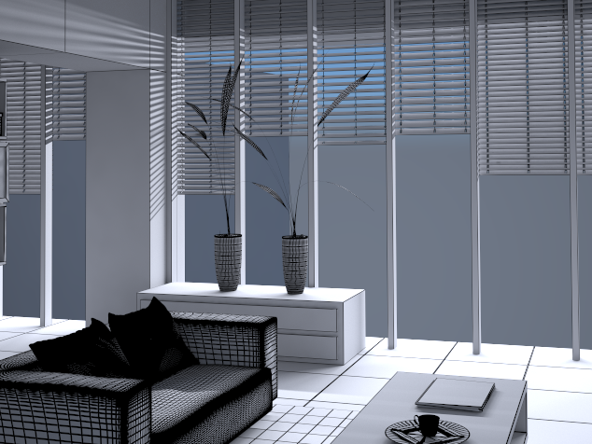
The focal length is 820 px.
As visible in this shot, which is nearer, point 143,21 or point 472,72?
point 472,72

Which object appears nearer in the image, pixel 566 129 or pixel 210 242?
pixel 566 129

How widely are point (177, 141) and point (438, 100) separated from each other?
228 centimetres

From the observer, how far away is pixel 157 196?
6926mm

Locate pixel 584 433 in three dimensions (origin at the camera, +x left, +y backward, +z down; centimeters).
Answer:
(-155, -445, 113)

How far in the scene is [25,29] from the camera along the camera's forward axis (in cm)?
530

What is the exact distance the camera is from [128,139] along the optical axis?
685 cm

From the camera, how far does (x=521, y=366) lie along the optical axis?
586 cm

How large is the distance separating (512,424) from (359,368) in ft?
8.31

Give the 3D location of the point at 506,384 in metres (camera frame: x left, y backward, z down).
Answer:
(-1.01, -3.99, 0.78)

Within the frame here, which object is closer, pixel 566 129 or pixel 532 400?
pixel 532 400

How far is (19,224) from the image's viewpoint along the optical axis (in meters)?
13.0

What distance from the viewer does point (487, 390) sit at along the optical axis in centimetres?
382

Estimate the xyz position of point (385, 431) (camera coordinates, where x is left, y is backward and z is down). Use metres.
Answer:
(-0.35, -3.30, 0.81)

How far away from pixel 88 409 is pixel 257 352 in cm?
142

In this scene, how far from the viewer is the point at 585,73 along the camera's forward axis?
593 centimetres

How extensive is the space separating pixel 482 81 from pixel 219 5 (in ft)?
8.04

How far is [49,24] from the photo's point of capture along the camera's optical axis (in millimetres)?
5527

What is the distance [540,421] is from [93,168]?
13.6 ft

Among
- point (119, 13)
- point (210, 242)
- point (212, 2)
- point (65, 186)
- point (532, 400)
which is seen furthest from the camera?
point (210, 242)

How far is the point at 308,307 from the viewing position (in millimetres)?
6063

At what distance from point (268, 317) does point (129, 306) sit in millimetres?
2347

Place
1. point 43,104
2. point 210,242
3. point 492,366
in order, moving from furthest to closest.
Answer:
point 210,242 > point 43,104 > point 492,366
